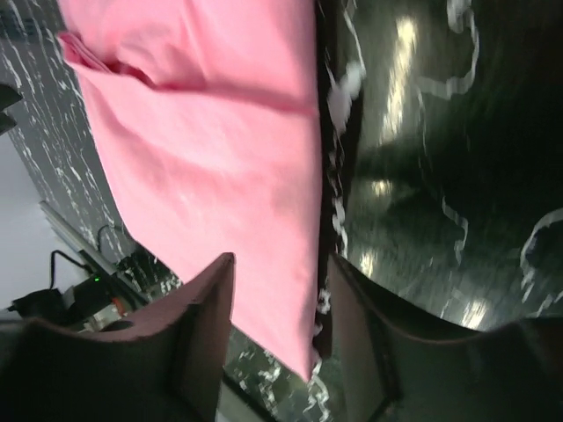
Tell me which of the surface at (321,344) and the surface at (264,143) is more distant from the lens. the surface at (321,344)
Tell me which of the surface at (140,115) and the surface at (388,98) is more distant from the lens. the surface at (140,115)
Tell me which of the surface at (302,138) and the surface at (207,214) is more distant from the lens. the surface at (207,214)
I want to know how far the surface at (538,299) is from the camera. 12.2 centimetres
